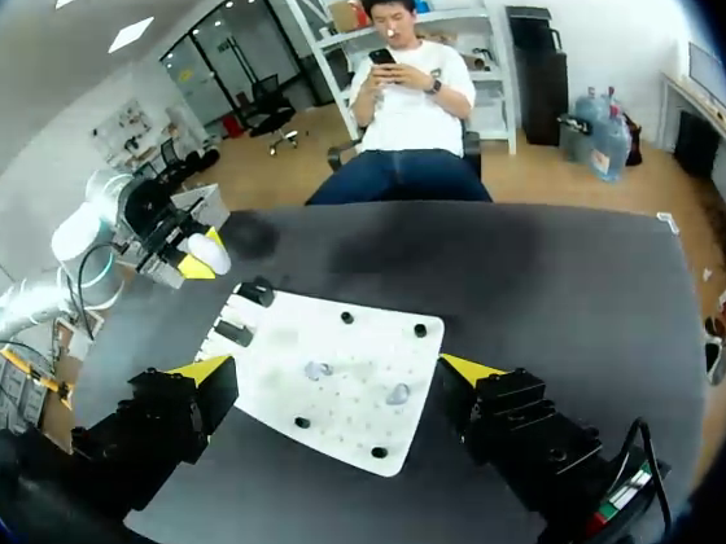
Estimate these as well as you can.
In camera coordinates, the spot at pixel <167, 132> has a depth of 135.3 inches.
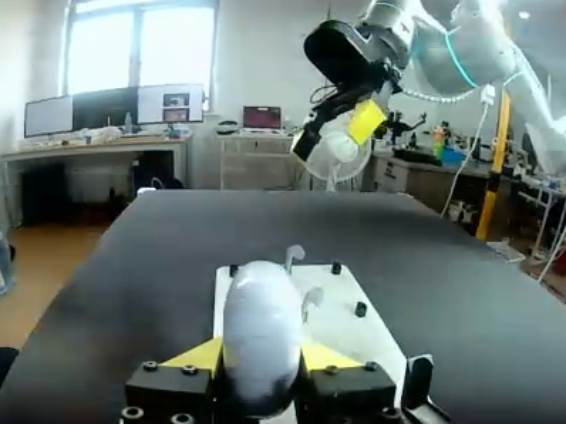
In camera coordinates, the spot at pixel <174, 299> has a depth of 11.2 inches.
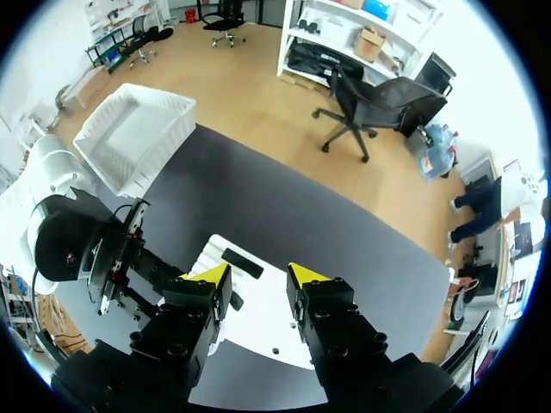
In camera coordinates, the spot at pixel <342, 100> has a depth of 38.3 inches.
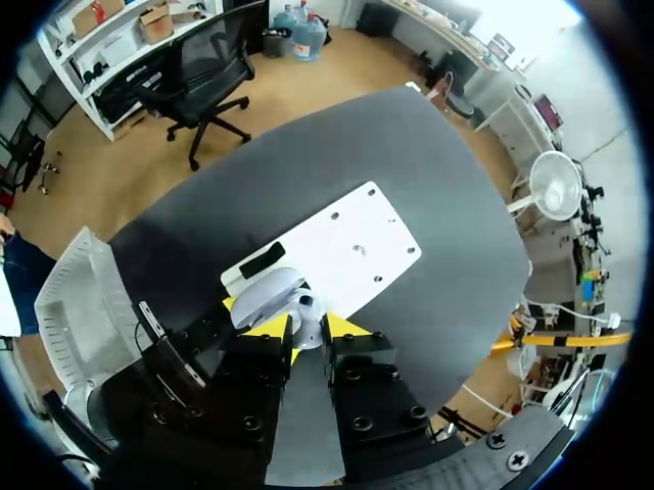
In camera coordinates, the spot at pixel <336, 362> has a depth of 2.9 inches.
